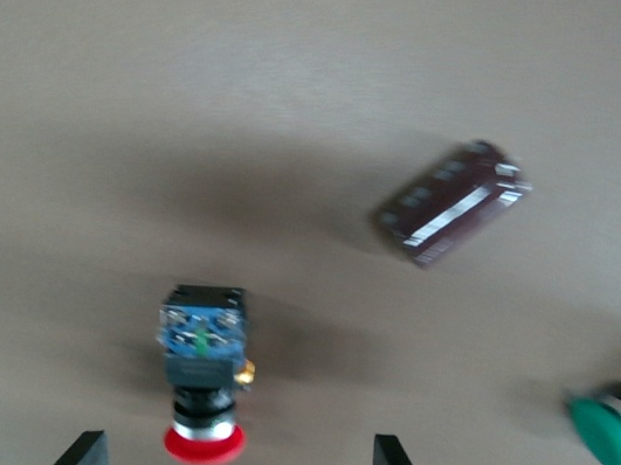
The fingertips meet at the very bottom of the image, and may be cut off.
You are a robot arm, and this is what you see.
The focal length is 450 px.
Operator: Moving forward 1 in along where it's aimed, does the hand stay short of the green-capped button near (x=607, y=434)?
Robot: yep
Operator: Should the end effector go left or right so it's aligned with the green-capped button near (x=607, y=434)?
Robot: right
